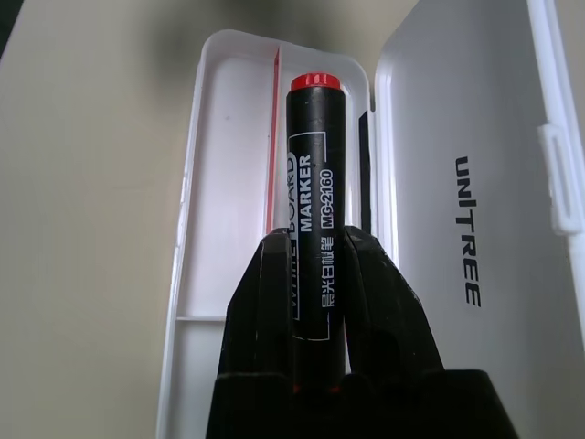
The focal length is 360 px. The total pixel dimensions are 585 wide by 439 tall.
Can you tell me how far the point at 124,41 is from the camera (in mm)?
179

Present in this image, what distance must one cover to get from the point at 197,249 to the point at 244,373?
3.94 inches

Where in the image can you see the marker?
(315, 173)

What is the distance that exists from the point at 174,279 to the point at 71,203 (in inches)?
2.18

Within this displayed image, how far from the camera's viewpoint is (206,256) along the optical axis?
0.526ft

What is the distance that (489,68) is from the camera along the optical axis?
0.121 m

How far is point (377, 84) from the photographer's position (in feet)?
0.610

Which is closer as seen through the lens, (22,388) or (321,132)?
(321,132)

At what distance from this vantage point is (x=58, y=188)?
0.155m

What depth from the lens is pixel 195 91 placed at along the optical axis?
18.1 cm

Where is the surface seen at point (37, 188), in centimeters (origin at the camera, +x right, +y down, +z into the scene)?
(-10.7, -1.2, 15.3)

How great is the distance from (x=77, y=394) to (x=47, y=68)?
0.145 m

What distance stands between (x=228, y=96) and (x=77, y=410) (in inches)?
6.00

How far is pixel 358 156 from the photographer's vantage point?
0.606 feet

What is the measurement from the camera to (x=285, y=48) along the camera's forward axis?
0.196 metres

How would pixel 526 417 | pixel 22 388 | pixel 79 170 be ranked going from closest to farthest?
pixel 526 417, pixel 22 388, pixel 79 170

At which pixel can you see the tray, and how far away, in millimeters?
[229,182], 171 millimeters

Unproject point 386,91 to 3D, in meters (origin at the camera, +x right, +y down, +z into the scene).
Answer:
(0.051, -0.065, 0.186)

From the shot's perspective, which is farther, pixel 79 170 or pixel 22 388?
pixel 79 170
